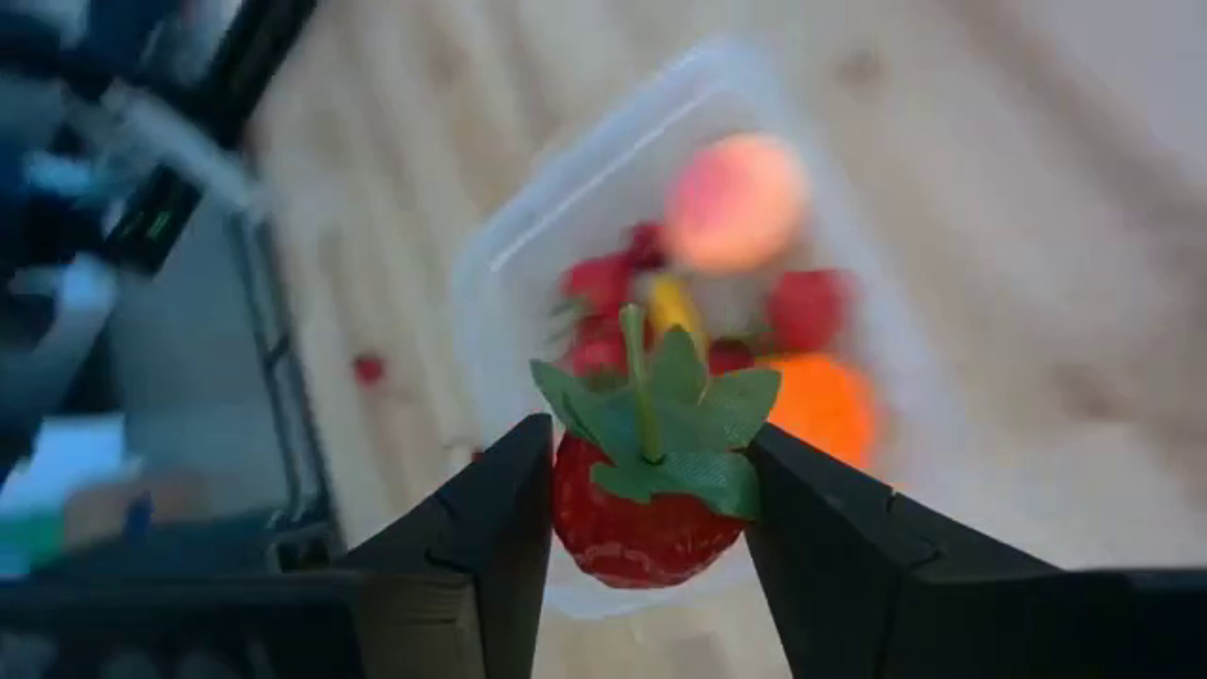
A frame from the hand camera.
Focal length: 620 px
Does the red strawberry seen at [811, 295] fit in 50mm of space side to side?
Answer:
Yes
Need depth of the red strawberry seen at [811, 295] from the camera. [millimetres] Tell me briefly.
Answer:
I'd say 222mm.
